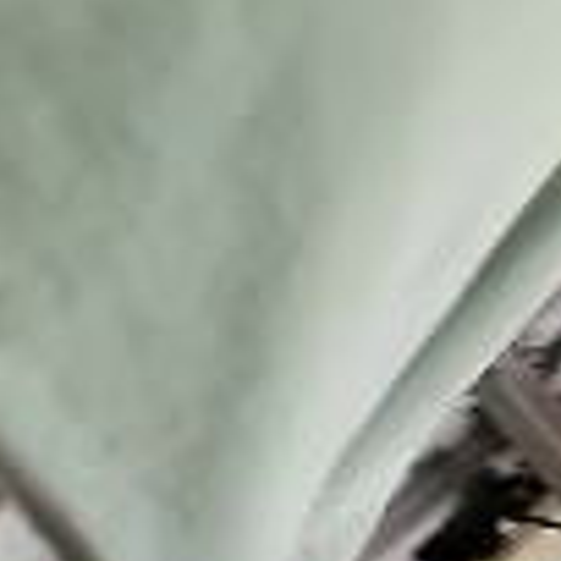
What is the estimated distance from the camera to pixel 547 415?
53.7cm

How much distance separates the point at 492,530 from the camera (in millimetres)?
797

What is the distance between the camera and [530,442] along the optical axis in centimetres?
54.2

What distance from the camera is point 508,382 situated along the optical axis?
0.55m

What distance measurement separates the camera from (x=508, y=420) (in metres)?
0.55

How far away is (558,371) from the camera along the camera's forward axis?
0.67 meters

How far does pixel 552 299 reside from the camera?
23.21 inches
